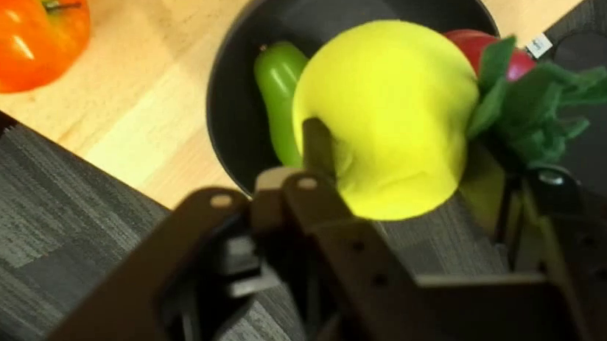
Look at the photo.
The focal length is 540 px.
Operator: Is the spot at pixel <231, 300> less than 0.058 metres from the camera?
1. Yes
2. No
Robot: 2
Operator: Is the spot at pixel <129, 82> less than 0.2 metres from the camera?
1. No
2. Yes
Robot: 1
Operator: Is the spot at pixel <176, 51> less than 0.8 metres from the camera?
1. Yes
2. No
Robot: 1
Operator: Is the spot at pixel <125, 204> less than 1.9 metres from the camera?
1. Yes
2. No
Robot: 1
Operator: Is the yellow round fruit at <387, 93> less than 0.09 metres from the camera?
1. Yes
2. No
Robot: 2
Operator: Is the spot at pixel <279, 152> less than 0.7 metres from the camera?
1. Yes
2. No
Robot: 1
